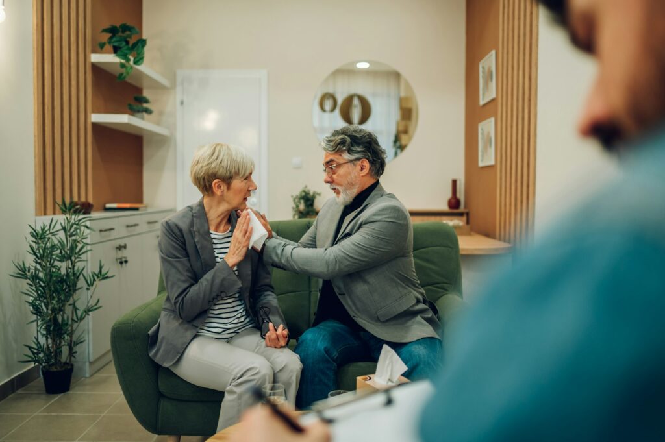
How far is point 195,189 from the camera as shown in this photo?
17.2 ft

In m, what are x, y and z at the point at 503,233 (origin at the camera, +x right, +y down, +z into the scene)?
(1.28, 0.09, 3.91)

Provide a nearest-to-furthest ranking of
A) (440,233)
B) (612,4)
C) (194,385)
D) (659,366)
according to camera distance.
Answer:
(659,366), (612,4), (194,385), (440,233)

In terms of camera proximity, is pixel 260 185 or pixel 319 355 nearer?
pixel 319 355

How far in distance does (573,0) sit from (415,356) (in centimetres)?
185

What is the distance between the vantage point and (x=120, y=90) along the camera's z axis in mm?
4773

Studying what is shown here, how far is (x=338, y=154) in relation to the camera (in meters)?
2.26

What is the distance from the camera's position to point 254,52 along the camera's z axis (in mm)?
5262

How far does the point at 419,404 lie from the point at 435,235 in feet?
7.51

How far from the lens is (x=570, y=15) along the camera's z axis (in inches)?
10.9

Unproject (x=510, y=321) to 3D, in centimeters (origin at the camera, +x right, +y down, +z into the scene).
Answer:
(8, 4, 23)

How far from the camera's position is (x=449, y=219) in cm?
504

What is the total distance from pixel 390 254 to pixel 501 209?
2124mm

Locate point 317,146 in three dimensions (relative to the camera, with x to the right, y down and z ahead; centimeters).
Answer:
(-15, -75, 526)

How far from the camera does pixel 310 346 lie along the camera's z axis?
6.85ft

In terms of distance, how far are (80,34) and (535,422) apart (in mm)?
4382

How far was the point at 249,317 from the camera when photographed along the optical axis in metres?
2.22

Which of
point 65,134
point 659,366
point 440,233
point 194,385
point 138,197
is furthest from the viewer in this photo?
point 138,197

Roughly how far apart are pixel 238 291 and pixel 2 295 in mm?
1725

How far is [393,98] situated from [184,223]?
361cm

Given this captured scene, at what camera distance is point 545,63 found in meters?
2.78

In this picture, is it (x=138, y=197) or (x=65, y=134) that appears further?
(x=138, y=197)

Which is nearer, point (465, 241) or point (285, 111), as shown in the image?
point (465, 241)
